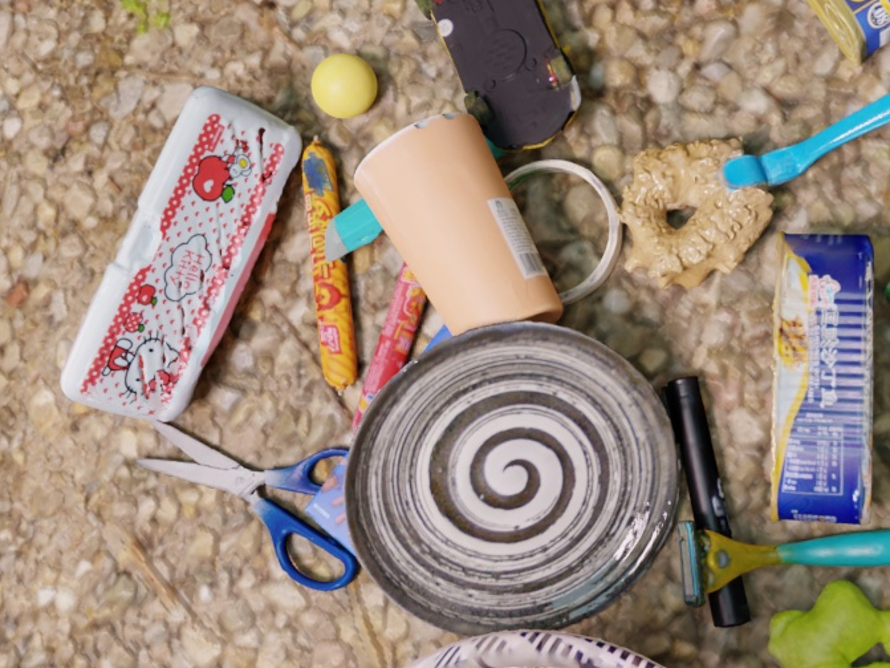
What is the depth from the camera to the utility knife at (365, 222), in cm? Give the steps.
Edges: (324, 255), (493, 143)
True size parallel to the image plane ≈ 12.2 cm
Size in pixels = sqrt((493 - 324)^2 + (255 - 143)^2) = 203 px
Focal length ≈ 1220 px
Depth = focal length * true size / size in pixels = 1220 * 12.2 / 203 = 73.3 cm
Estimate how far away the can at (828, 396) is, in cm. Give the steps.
Edges: (826, 234), (821, 522)
True size parallel to the image plane ≈ 14.6 cm
Size in pixels = sqrt((826 - 821)^2 + (522 - 234)^2) = 288 px
Depth = focal length * true size / size in pixels = 1220 * 14.6 / 288 = 61.8 cm
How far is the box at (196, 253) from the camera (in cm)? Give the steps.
Edges: (255, 105), (114, 414)
True size parallel to the image plane ≈ 20.5 cm
Size in pixels = sqrt((255 - 114)^2 + (414 - 105)^2) = 340 px
Depth = focal length * true size / size in pixels = 1220 * 20.5 / 340 = 73.6 cm
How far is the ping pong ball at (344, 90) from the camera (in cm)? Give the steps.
Edges: (309, 86), (378, 86)
True size parallel to the image plane ≈ 4.3 cm
Size in pixels = 378 - 309 = 69 px
Depth = focal length * true size / size in pixels = 1220 * 4.3 / 69 = 76.0 cm
